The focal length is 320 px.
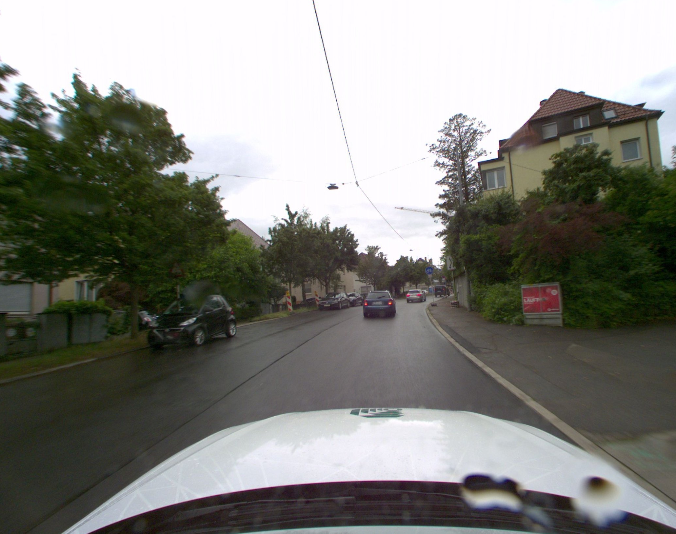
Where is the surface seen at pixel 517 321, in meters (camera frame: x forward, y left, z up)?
(9.93, -5.99, -1.79)

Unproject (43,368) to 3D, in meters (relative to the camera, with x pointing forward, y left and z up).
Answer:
(7.70, 6.49, -2.27)

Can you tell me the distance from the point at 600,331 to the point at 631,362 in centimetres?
357

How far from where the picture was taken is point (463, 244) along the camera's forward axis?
14.1 meters

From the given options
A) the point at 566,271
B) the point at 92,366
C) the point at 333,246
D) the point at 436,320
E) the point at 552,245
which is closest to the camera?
the point at 92,366

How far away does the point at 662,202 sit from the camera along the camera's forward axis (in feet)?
35.4

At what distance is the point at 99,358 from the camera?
861 centimetres

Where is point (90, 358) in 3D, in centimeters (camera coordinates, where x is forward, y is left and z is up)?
(883, 634, -236)

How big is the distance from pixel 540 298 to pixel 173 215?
1319cm

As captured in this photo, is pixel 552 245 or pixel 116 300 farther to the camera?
pixel 116 300

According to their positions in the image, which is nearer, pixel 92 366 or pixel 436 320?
pixel 92 366

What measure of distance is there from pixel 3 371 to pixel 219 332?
15.5 feet

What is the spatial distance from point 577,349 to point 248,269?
20962 mm

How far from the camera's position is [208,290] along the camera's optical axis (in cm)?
2131

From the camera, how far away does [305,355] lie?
737 centimetres

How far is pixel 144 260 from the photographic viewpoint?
10.5m

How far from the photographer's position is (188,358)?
789 centimetres

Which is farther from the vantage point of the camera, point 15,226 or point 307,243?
point 307,243

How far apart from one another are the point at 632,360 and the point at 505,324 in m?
4.89

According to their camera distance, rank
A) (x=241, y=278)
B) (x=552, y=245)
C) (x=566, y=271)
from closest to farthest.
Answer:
(x=552, y=245)
(x=566, y=271)
(x=241, y=278)

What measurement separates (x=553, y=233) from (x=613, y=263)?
3.63m

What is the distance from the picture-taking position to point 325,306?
26306 mm

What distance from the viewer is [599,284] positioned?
9294mm
